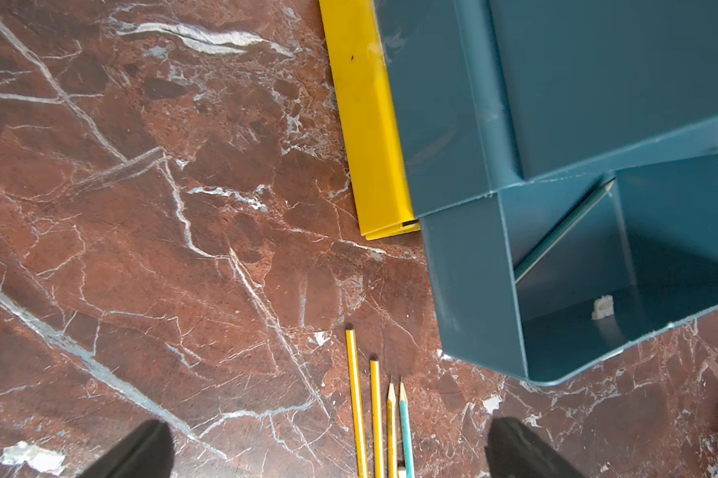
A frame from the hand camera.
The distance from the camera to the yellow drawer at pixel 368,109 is two hundred seventeen millimetres.
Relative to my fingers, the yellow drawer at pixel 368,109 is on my right.
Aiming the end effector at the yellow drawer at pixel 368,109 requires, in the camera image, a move up.
